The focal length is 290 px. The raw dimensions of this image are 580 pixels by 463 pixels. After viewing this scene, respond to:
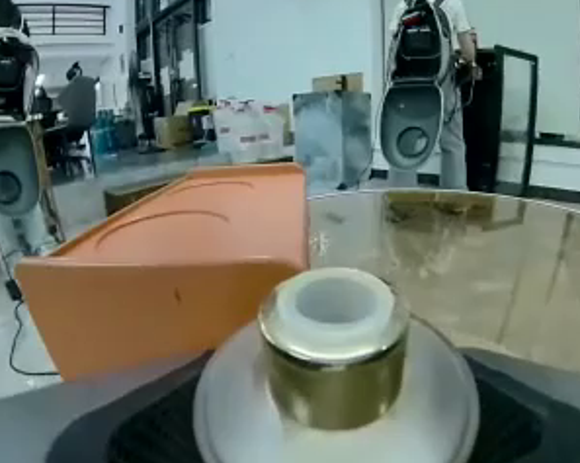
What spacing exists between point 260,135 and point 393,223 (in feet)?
8.520

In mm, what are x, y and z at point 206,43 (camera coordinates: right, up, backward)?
(-1435, 2996, -4210)

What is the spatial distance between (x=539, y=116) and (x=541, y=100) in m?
0.128

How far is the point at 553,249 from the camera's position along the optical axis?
1.243ft

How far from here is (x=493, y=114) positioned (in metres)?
1.538

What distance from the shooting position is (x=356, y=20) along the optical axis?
2333 millimetres

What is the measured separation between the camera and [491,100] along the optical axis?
1518 millimetres

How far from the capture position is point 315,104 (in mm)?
2288

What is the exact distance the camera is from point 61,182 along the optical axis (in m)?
2.006

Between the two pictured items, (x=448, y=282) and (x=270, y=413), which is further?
(x=448, y=282)

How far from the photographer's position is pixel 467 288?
0.488 meters

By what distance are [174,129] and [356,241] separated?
410.6cm

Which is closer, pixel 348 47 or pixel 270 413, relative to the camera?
pixel 270 413

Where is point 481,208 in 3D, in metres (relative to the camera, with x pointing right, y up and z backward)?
(0.334, 0.036, -0.452)

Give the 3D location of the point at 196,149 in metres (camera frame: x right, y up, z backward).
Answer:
(-1.120, 0.950, -3.364)

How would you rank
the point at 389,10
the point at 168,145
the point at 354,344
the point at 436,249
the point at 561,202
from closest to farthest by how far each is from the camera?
the point at 354,344 → the point at 436,249 → the point at 561,202 → the point at 389,10 → the point at 168,145

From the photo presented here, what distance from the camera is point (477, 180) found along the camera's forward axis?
1.767 meters

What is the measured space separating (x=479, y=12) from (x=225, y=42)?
3100 mm

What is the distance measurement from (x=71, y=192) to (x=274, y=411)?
2.472 m

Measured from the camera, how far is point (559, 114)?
163.3 centimetres

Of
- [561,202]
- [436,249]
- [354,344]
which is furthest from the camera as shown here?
[561,202]

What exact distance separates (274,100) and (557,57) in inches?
114.24
